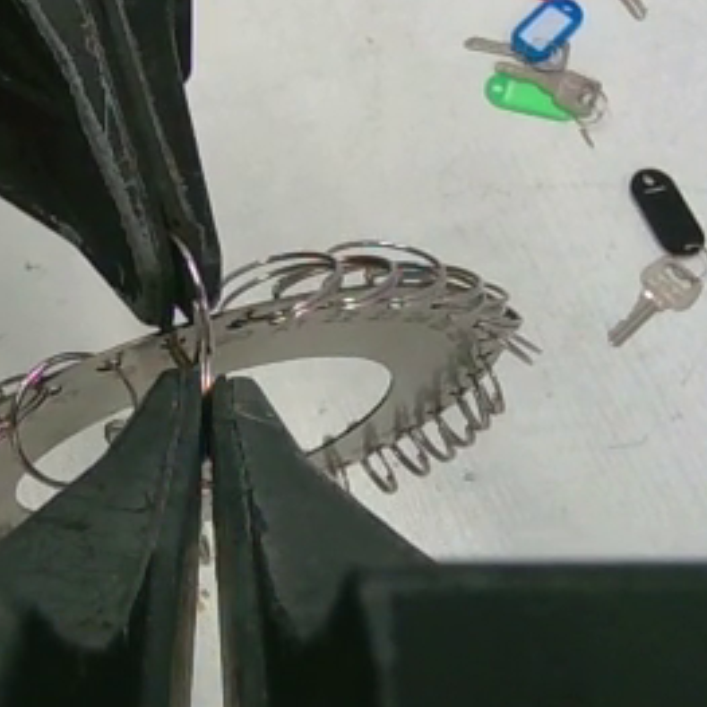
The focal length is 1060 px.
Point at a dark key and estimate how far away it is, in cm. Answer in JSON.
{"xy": [676, 227], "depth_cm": 49.1}
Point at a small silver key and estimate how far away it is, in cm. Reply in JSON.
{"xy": [670, 286], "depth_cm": 48.1}
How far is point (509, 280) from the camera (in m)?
0.491
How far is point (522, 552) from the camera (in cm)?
43.3
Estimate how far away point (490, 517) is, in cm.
44.2
